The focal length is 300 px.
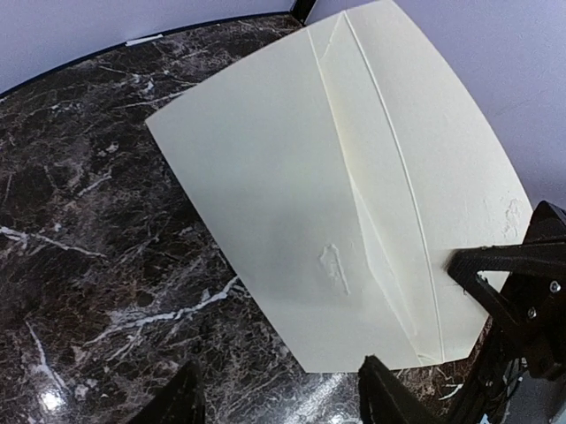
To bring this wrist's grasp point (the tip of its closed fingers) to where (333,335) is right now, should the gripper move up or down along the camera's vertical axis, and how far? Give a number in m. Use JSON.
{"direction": "down", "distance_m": 0.025}

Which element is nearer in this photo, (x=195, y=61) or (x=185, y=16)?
(x=195, y=61)

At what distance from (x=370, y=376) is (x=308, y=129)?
9.4 cm

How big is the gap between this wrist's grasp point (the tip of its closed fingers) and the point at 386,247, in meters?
0.08

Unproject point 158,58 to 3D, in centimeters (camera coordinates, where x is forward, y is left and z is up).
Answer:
(38.1, 17.0, 22.5)

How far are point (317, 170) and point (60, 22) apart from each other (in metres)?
0.42

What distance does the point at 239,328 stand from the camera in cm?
27.9

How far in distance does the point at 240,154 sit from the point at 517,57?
0.52 meters

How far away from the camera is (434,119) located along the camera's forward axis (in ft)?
0.34

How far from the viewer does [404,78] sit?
99mm

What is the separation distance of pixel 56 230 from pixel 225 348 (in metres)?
0.21

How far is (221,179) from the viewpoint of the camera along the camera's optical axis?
147 millimetres

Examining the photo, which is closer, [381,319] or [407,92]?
[407,92]

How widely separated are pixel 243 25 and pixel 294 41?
0.47 meters

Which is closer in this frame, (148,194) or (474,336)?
(474,336)

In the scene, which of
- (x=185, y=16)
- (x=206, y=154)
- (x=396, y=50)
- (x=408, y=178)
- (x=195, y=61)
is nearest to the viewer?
(x=396, y=50)

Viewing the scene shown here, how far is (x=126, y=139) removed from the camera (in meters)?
0.32

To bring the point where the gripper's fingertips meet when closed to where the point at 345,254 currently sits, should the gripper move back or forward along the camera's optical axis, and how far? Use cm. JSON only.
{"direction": "forward", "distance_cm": 5.3}

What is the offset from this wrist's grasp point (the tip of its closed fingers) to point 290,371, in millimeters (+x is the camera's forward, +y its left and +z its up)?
(184, -13, -105)

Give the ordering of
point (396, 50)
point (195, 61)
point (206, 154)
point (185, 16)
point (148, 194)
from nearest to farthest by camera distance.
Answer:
point (396, 50)
point (206, 154)
point (148, 194)
point (195, 61)
point (185, 16)

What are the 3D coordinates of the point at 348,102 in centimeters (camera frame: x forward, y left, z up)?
(11.0, -2.8, 4.3)

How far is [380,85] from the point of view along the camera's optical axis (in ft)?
0.34

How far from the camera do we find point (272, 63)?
110 mm

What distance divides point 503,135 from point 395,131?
50.0cm

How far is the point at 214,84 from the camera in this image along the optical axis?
0.12 meters

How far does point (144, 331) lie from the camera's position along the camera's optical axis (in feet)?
0.81

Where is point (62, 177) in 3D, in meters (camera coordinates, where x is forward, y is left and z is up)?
(0.271, 0.230, 0.038)
